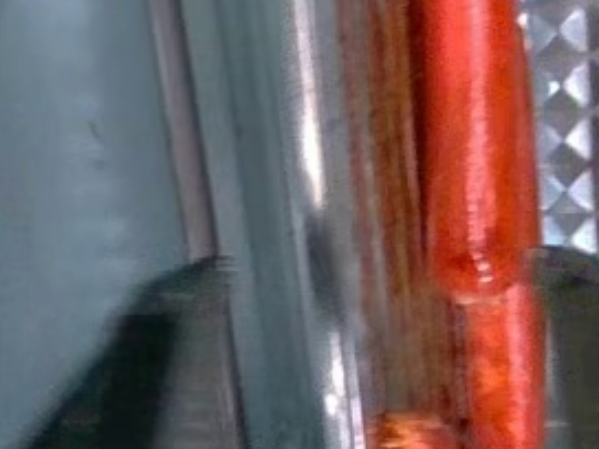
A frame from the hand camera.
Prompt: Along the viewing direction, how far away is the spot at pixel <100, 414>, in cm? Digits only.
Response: 7.3

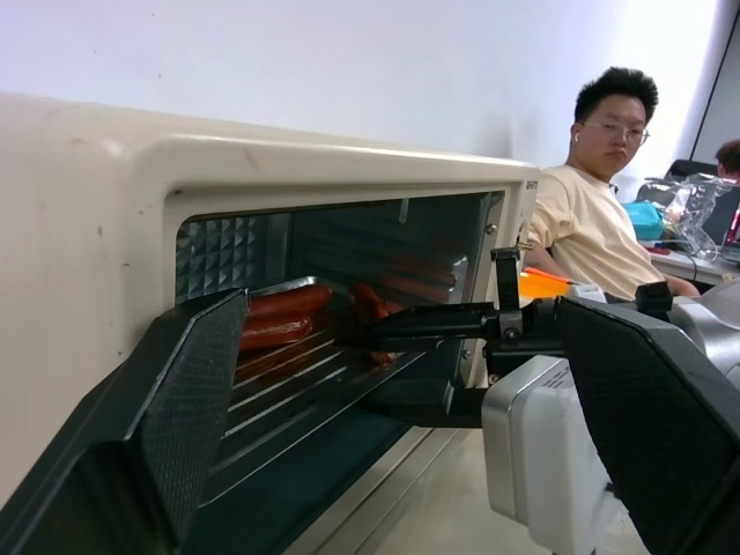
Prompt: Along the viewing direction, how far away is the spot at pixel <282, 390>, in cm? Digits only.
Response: 24.2

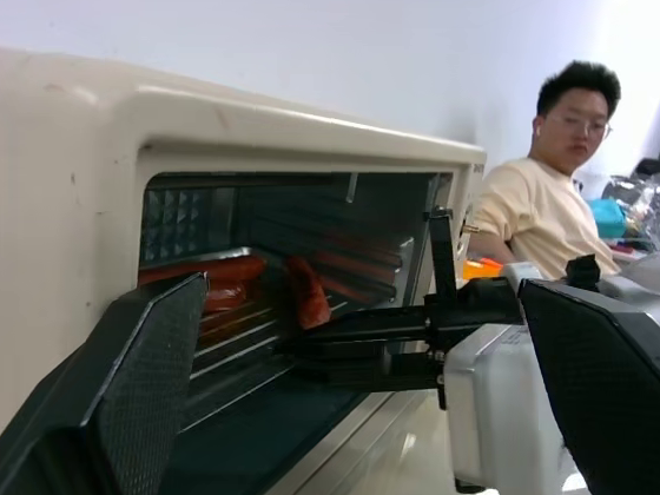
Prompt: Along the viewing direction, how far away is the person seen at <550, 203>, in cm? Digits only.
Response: 110.5

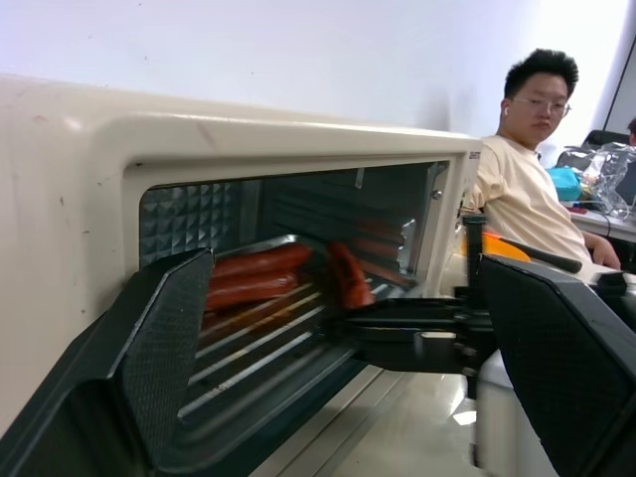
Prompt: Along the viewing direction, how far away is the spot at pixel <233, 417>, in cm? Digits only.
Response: 16.9

